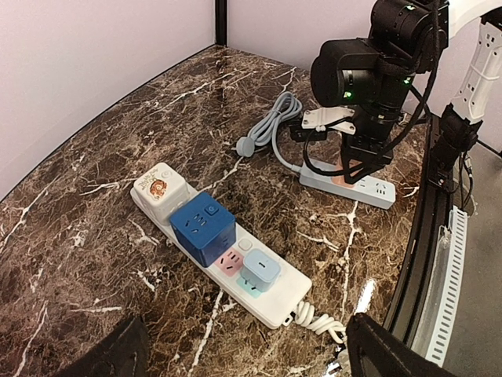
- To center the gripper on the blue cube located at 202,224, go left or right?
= left
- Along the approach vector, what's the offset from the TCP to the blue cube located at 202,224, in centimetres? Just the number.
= 20.1
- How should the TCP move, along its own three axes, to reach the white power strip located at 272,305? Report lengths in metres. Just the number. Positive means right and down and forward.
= [+0.031, +0.166, +0.160]
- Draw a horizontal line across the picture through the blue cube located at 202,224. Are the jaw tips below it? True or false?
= true
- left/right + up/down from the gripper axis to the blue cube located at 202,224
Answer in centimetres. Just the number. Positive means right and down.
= [-5.2, +7.4]
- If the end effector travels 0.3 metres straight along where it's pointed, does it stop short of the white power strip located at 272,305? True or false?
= false
